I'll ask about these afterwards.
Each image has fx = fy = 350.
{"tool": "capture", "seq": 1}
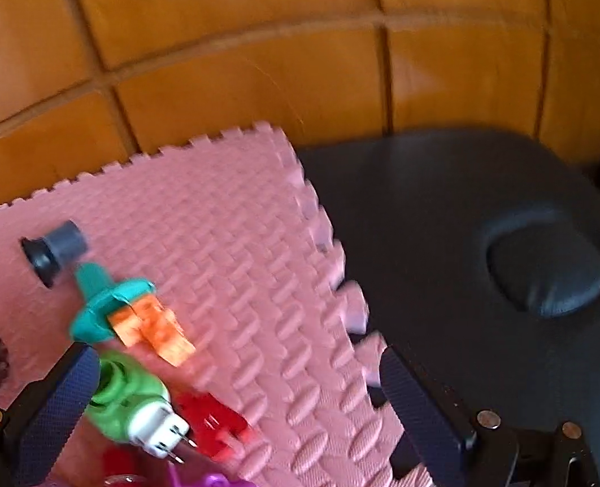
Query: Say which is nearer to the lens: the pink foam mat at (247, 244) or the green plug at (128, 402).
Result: Out of the pink foam mat at (247, 244) and the green plug at (128, 402), closest to the camera is the green plug.
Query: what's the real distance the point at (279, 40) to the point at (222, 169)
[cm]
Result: A string stretched from the point at (279, 40) to the point at (222, 169) would measure 19.3 cm.
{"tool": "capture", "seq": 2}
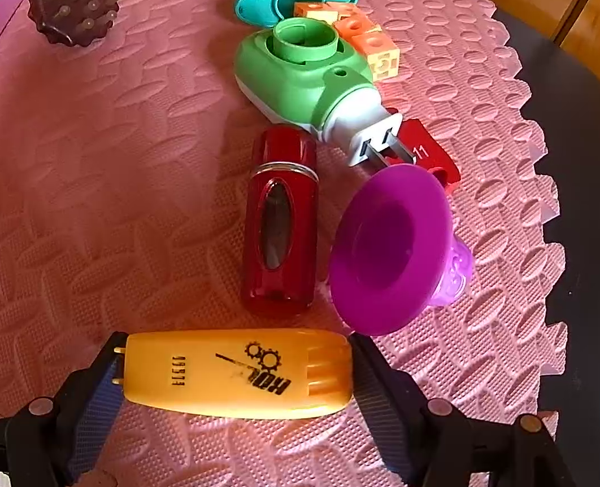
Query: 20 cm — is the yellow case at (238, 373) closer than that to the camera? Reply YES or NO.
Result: YES
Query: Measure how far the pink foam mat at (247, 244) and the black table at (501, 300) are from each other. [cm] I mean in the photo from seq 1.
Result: Straight-line distance, the pink foam mat at (247, 244) to the black table at (501, 300): 23.0 cm.
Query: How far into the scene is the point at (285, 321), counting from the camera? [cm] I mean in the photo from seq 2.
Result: The distance from the camera to the point at (285, 321) is 12.5 cm.
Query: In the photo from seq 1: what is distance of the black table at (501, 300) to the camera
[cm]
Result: The distance from the camera to the black table at (501, 300) is 26.2 cm.
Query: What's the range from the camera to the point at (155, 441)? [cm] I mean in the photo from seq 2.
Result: The photo places the point at (155, 441) at a depth of 10.2 cm.
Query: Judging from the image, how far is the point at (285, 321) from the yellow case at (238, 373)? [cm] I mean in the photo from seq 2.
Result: The direct distance between the point at (285, 321) and the yellow case at (238, 373) works out to 3.9 cm.
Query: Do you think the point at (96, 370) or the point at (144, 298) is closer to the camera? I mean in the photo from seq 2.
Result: Between the point at (96, 370) and the point at (144, 298), the one more in the foreground is the point at (96, 370).
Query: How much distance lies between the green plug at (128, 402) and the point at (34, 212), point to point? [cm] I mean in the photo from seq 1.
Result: The 3D distance between the green plug at (128, 402) and the point at (34, 212) comes to 38.7 cm.
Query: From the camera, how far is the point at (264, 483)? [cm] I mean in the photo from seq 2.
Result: Relative to the camera, the point at (264, 483) sits at a depth of 10.3 cm.
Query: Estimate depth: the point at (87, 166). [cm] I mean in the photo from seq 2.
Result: Measured from the camera, the point at (87, 166) is 13.6 cm away.
